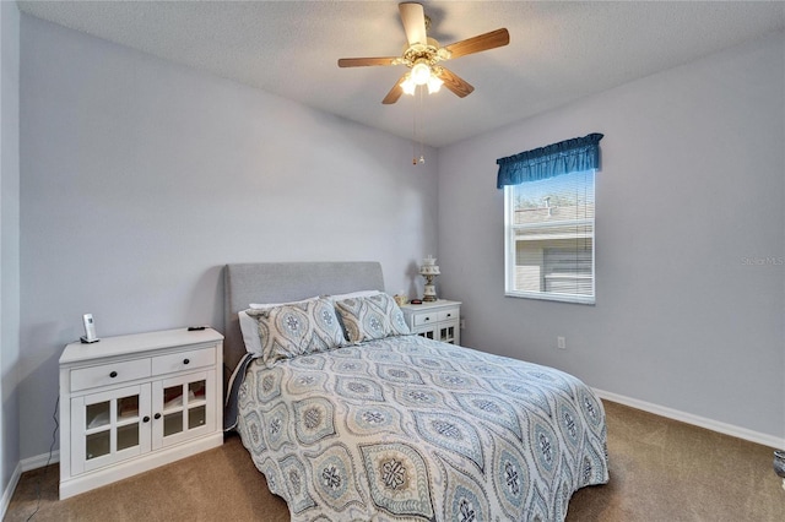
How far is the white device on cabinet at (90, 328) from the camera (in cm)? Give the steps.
Edge pixels: (84, 314), (92, 343)
True size ≈ 18.6 cm
Size in the image = √((92 - 84)² + (343 - 314)²) = 30 px
Focal length ≈ 340 px
Distance from the camera = focal length · true size / size in the image = 340 · 18.6 / 30 = 210.8 cm
